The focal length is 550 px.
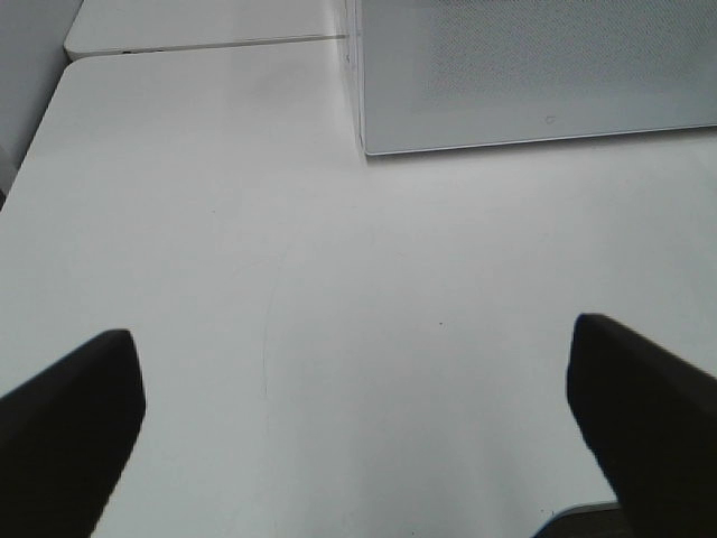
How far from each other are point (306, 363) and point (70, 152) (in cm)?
36.8

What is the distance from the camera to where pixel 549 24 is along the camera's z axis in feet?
1.481

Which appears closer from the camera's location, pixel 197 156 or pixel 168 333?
pixel 168 333

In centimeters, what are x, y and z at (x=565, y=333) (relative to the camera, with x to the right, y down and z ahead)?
(15.8, 6.7, 42.2)

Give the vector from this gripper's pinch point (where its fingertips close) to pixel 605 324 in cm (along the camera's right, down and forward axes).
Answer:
(5.1, -1.6, -0.8)

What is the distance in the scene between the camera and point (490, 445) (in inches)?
14.55

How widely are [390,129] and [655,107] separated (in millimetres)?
251

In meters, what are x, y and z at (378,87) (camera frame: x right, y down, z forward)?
(0.019, -0.135, 0.478)

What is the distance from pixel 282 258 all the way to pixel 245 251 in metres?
0.035

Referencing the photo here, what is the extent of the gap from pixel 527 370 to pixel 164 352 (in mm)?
272

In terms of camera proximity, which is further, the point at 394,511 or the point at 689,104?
the point at 689,104

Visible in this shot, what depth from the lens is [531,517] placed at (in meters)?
0.340

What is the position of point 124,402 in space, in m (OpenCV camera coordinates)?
(-0.047, 0.032, 0.113)

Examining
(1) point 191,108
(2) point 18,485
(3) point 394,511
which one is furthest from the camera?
(1) point 191,108

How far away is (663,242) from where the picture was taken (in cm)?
47.4

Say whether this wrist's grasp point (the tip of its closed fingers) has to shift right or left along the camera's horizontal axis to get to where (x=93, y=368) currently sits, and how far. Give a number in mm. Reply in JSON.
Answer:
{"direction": "left", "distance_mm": 47}

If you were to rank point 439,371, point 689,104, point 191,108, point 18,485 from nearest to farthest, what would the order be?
1. point 18,485
2. point 439,371
3. point 689,104
4. point 191,108

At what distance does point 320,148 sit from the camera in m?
0.577

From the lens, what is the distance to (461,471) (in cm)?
36.0

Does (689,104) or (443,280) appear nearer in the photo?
(443,280)

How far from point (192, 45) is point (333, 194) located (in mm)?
340

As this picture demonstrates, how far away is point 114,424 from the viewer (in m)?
0.108

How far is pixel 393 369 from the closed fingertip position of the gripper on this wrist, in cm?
29.5

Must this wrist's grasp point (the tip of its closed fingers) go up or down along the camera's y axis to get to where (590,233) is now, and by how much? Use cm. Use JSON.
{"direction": "up", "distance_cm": 4.1}

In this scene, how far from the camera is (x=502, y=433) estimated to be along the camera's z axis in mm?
374

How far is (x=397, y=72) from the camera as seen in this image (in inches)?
18.37

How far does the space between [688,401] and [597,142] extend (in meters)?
0.530
